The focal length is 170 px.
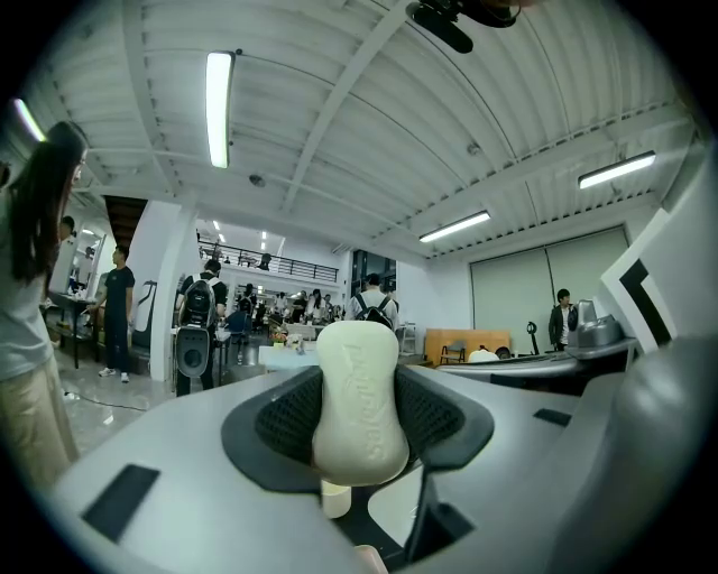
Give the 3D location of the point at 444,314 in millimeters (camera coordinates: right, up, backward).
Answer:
(2299, -801, -4153)

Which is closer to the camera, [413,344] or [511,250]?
[511,250]

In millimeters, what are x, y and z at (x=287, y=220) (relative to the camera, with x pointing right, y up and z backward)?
(-1211, 1115, -2747)

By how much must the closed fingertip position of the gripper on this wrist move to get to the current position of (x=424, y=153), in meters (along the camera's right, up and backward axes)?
(0.751, 1.537, -1.459)

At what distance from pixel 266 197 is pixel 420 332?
483.1 cm

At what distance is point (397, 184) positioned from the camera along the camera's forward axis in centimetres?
213.2

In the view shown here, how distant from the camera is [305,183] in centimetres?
215.8

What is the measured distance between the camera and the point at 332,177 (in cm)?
206.9

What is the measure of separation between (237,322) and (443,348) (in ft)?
15.028

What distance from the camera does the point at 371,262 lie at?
621.5 cm

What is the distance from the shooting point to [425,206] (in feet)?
8.346

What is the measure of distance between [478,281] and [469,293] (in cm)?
36.6

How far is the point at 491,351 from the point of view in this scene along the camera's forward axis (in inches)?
113.36

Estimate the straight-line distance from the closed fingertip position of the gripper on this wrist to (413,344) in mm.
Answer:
5074

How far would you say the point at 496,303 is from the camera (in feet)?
10.713

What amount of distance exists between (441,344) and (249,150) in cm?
518.3

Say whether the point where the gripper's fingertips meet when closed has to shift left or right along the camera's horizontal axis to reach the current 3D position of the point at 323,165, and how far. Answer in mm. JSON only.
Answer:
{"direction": "left", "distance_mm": 428}

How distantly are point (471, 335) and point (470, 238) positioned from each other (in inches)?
86.98

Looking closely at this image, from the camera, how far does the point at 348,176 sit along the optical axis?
80.63 inches

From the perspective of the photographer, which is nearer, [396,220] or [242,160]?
[242,160]

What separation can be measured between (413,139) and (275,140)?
149.5 centimetres

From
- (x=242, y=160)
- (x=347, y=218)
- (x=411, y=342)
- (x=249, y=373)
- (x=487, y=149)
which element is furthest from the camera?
(x=411, y=342)

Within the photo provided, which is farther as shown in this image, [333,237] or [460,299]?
[460,299]

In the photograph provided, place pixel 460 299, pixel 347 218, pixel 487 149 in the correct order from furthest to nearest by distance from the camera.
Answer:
pixel 460 299 → pixel 347 218 → pixel 487 149

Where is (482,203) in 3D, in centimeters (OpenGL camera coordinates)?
(200.5, 129.1, -220.7)

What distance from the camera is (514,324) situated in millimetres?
2852

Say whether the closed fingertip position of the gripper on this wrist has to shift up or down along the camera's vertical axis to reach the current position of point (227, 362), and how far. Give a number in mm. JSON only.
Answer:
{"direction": "down", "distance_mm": 1217}
